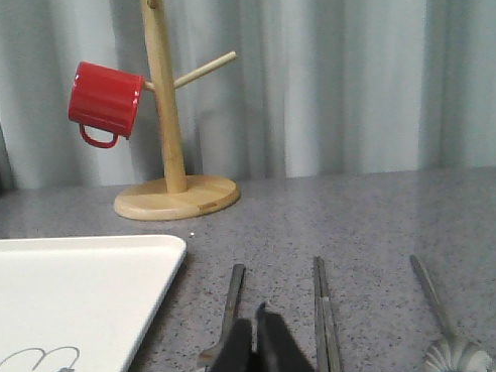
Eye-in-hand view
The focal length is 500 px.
**Question:** For this image, determine the depth of the oval-bowled silver spoon at (459, 365). Roughly is fine. Say it as you would aloud.
**Answer:** twenty-six centimetres

**Question:** How far must the arm move sideways so the gripper is aligned with the oval-bowled silver spoon at (459, 365)? Roughly is fine. Say it as you would aloud.
**Answer:** eleven centimetres right

